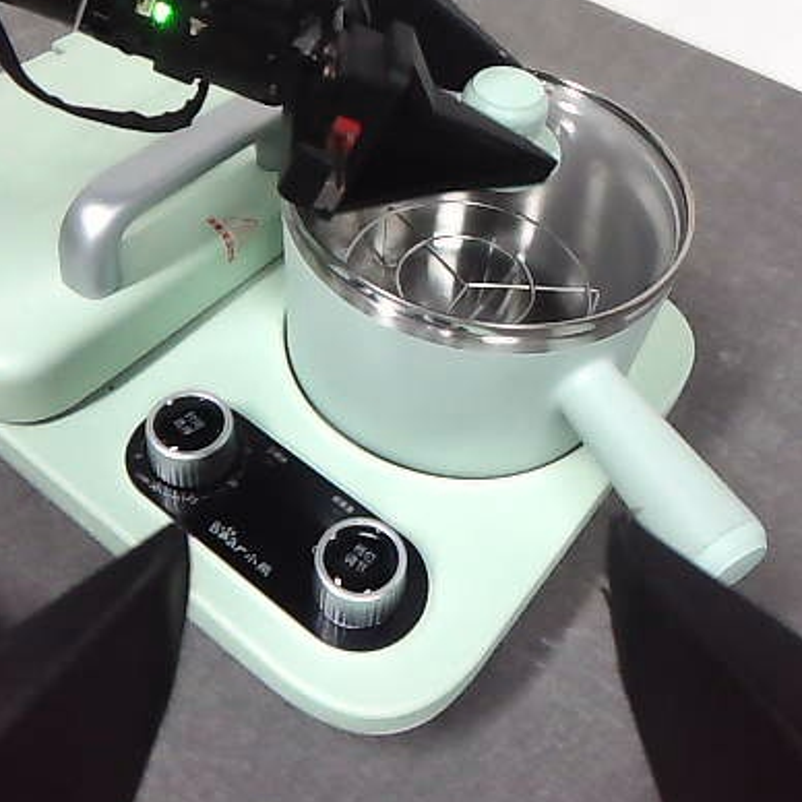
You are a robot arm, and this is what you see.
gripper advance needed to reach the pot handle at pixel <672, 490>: 15.9 cm
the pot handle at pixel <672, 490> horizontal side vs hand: right
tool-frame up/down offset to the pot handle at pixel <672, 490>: down: 8.7 cm
